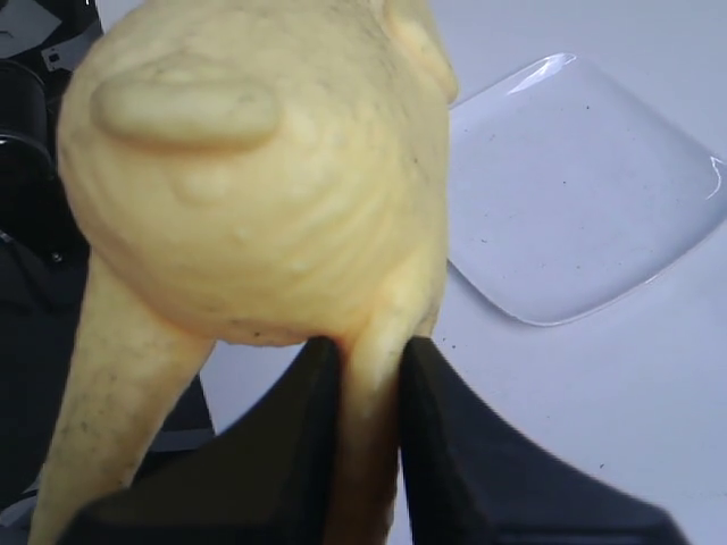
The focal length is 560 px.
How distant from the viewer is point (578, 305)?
1.472ft

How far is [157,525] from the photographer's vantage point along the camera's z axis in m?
0.051

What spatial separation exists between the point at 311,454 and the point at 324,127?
0.054 metres

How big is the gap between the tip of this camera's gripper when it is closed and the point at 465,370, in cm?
33.2

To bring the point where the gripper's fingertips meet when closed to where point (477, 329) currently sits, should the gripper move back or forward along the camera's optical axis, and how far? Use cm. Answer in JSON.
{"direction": "forward", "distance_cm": 33.1}

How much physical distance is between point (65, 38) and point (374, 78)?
238.5 cm

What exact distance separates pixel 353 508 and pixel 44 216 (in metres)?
0.466

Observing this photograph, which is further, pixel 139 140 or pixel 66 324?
pixel 66 324

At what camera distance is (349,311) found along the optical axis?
4.39 inches

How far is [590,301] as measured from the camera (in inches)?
17.67

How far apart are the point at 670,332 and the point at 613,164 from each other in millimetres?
160

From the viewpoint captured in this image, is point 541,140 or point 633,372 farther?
point 541,140

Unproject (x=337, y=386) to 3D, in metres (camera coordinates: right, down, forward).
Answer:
(-0.005, 0.026, 0.108)

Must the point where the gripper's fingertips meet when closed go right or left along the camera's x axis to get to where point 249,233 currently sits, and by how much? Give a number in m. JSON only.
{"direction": "left", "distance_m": 0.021}

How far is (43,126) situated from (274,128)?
428 mm

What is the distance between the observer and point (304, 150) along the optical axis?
9.7 centimetres

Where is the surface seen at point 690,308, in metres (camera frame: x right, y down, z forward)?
(0.252, 0.045, 0.435)

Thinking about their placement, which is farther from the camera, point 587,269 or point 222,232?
point 587,269

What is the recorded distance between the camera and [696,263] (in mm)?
451

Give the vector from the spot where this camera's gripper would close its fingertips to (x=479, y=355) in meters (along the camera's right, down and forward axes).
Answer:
(0.091, 0.050, 0.321)

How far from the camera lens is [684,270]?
1.476 ft

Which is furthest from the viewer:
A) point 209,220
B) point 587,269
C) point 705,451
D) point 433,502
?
point 587,269

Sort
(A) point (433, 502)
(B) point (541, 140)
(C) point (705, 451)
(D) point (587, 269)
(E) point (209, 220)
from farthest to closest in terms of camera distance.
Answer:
1. (B) point (541, 140)
2. (D) point (587, 269)
3. (C) point (705, 451)
4. (E) point (209, 220)
5. (A) point (433, 502)

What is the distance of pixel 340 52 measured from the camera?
0.107 m

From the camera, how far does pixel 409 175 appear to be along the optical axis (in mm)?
114

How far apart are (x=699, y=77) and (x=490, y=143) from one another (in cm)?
21.1

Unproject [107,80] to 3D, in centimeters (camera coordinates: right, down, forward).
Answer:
(-4.2, -2.8, 9.4)
